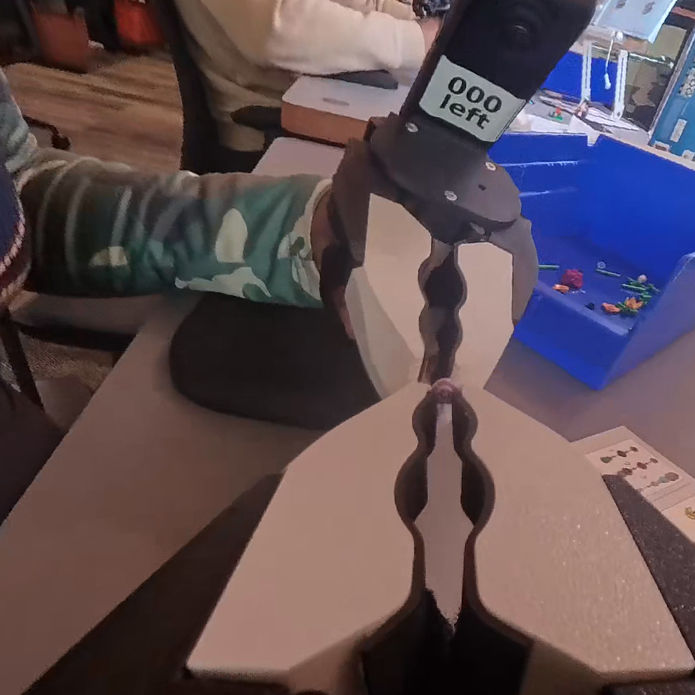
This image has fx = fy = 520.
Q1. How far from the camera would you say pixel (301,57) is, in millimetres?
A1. 898

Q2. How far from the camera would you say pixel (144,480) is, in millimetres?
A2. 233

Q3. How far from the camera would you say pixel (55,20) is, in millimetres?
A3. 3892

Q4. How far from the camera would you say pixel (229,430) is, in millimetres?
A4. 263

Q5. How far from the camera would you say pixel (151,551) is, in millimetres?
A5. 204

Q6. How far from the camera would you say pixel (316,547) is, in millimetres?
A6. 79

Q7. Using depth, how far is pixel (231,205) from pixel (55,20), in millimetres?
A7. 4312

